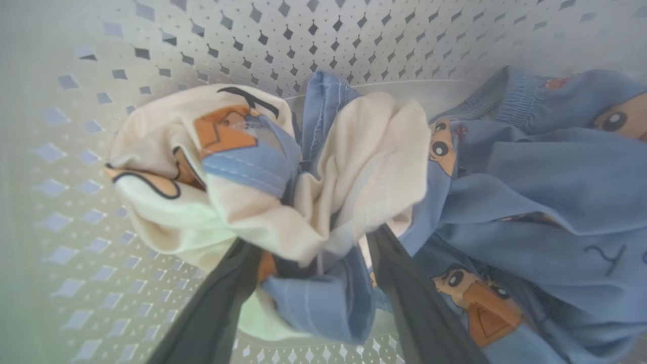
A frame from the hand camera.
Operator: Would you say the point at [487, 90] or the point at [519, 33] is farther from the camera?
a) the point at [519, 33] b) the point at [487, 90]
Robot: b
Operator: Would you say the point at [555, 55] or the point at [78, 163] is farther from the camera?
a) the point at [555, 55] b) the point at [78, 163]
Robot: a
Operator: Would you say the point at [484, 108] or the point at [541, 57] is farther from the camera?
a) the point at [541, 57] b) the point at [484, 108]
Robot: b
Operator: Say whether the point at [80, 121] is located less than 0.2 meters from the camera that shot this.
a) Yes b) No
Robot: a
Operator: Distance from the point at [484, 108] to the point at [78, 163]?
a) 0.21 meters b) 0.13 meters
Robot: a
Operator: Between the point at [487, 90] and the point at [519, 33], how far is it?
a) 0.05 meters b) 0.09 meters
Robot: a
